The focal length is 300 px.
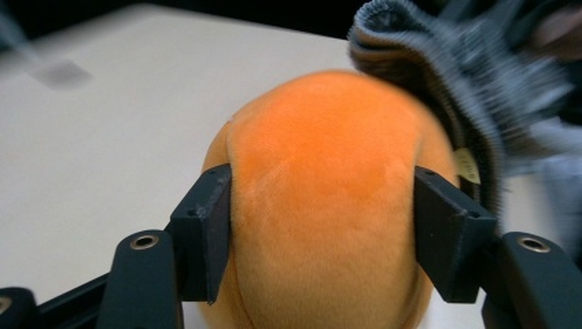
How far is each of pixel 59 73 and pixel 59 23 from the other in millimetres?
1628

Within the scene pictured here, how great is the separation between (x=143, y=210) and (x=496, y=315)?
22.5cm

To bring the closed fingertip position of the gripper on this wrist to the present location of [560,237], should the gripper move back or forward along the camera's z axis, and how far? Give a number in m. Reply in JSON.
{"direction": "forward", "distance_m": 0.093}

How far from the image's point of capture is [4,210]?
0.226 meters

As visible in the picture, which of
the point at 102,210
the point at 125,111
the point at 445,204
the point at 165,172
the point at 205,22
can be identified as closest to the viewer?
the point at 445,204

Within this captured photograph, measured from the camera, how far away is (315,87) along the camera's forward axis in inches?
4.49

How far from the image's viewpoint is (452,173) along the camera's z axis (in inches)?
4.47

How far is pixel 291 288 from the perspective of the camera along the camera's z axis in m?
0.082

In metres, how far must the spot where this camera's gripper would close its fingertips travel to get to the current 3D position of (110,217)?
0.183

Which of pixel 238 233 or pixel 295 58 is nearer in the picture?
pixel 238 233

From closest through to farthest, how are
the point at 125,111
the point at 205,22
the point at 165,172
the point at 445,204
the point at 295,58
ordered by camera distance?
1. the point at 445,204
2. the point at 165,172
3. the point at 125,111
4. the point at 295,58
5. the point at 205,22

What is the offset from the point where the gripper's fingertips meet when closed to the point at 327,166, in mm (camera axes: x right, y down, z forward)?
(1, -7, -23)

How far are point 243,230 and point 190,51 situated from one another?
1.350 feet

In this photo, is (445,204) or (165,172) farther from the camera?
(165,172)

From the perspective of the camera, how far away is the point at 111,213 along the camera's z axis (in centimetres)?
22.4

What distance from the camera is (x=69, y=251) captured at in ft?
0.659

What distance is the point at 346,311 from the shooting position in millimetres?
82

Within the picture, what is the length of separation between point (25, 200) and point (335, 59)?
0.364m

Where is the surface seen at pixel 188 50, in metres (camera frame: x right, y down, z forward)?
(-0.149, -0.168, 0.433)

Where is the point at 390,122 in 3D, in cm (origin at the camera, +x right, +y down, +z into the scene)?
(3.3, -1.4, 10.0)

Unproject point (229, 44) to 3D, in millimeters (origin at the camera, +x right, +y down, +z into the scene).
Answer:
(-92, -180, 445)

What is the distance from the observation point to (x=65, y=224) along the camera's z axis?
0.217 meters

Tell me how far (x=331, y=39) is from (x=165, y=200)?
0.356 meters

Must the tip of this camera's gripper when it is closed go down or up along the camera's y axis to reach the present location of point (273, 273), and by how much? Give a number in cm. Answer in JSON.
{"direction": "down", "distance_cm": 2.3}

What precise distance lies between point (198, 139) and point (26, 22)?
1897 mm

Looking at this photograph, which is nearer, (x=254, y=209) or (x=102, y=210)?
(x=254, y=209)

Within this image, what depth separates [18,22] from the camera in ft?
4.934
